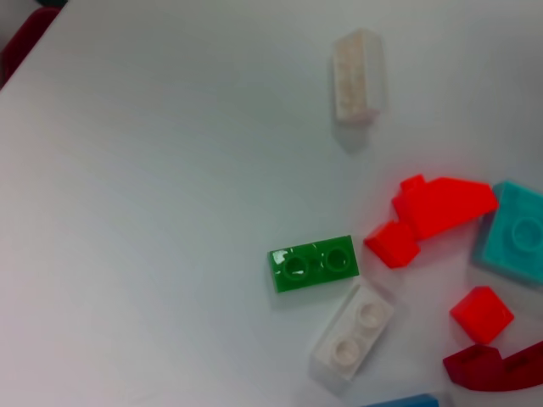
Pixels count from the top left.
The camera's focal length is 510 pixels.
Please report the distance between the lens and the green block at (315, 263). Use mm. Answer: approx. 189 mm
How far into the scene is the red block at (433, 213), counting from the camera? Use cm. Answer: approx. 19.0 cm
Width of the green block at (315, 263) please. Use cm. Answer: approx. 1.5 cm
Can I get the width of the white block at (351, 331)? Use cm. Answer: approx. 1.6 cm
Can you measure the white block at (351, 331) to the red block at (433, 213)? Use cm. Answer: approx. 5.3 cm
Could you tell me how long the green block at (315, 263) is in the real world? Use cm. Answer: approx. 3.1 cm
